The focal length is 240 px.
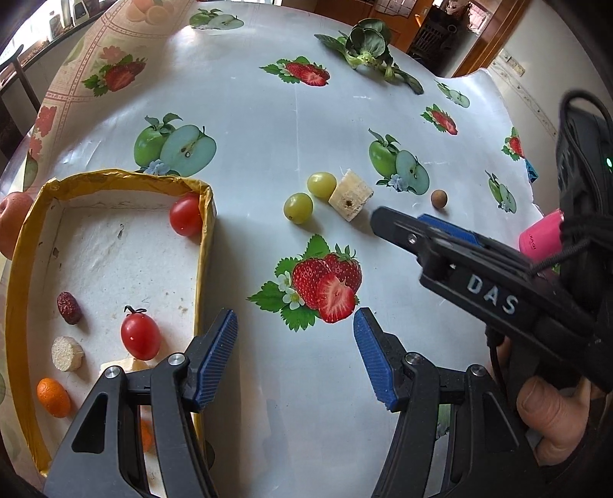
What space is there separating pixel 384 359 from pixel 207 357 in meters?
0.067

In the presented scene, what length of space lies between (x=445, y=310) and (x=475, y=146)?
337mm

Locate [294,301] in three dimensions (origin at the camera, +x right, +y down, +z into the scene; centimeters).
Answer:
(-0.1, 3.9, 18.0)

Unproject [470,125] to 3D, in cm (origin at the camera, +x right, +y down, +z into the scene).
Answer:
(36.2, -26.0, 33.4)

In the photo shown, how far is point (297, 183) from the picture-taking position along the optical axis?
0.213m

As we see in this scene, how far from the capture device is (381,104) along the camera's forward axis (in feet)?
0.889

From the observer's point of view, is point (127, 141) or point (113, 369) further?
point (127, 141)

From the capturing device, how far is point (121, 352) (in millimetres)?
135

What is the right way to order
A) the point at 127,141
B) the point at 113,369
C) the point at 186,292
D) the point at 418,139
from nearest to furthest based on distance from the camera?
1. the point at 113,369
2. the point at 186,292
3. the point at 127,141
4. the point at 418,139

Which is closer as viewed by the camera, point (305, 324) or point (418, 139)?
point (305, 324)

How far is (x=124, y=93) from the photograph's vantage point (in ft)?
0.607

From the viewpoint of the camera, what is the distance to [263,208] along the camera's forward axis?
20.0 cm

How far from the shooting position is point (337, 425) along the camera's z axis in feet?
0.482

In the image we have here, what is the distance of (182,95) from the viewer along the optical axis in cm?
20.2

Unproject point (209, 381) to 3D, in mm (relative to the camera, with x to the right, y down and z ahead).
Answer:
(-32, 49, 75)

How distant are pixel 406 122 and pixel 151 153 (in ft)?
1.075

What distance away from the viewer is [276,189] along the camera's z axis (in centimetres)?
20.7

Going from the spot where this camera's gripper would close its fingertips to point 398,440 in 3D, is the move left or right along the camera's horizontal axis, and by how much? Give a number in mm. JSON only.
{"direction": "right", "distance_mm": 28}

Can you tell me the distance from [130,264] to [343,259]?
0.182 metres

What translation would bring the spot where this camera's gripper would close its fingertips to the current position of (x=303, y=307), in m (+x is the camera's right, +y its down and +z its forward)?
(0.007, 0.008, 0.050)

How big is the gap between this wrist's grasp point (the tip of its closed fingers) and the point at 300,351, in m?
0.055

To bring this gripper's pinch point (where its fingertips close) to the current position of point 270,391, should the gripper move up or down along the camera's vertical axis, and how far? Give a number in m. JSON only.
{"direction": "down", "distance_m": 0.069}

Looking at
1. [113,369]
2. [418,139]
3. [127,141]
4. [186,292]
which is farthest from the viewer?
[418,139]

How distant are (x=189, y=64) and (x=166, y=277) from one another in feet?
0.864

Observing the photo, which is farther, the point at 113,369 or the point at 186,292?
the point at 186,292

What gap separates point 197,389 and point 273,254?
0.133 meters

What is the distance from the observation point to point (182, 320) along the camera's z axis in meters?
0.155
